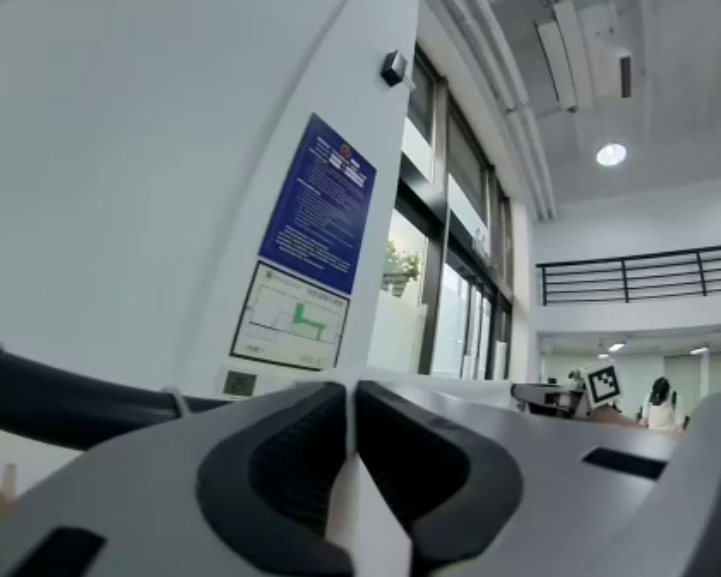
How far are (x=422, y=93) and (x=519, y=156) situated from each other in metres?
2.397

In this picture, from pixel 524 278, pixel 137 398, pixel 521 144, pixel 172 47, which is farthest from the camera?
pixel 524 278

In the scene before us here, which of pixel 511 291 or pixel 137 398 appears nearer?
pixel 137 398

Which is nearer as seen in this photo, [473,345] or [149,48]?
[149,48]

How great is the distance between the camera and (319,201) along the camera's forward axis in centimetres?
65.5

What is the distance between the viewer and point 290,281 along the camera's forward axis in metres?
0.592

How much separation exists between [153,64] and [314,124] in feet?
1.438

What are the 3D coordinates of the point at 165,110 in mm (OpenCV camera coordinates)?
(-394, -349, 366)

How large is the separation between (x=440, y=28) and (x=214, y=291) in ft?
10.625

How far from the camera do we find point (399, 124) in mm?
987

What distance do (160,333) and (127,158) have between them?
0.327m

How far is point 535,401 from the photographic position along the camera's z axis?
40.8cm

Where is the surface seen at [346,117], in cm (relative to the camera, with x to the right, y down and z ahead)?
(-4.2, -56.4, 74.2)

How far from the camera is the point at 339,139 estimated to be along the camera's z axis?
0.715 m

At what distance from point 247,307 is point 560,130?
18.940 ft

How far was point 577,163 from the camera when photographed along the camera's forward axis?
4.108 metres

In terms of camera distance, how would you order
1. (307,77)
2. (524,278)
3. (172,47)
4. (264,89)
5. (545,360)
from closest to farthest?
1. (172,47)
2. (264,89)
3. (307,77)
4. (524,278)
5. (545,360)

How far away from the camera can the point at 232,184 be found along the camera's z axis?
48.5 centimetres

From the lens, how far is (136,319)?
0.361 metres

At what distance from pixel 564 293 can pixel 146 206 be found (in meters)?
5.988

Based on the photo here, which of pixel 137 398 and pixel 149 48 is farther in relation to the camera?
pixel 149 48

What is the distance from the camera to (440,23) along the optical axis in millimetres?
1818

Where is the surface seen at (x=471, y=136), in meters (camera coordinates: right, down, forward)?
(1.634, -2.154, 3.187)
